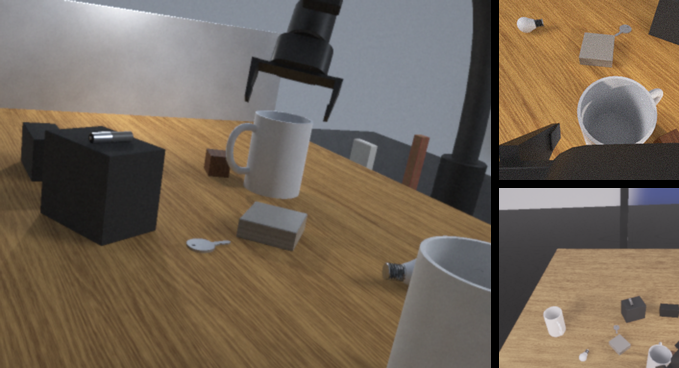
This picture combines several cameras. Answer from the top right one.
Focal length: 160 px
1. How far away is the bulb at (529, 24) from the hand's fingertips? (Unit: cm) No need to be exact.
Roughly 31 centimetres.
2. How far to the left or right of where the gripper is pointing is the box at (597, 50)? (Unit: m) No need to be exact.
Left: 0.03 metres.
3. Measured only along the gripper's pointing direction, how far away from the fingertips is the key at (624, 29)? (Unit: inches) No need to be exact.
Roughly 10 inches.
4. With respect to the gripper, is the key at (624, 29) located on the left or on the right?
Right.
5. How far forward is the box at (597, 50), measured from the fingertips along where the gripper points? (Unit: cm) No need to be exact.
Roughly 18 centimetres.
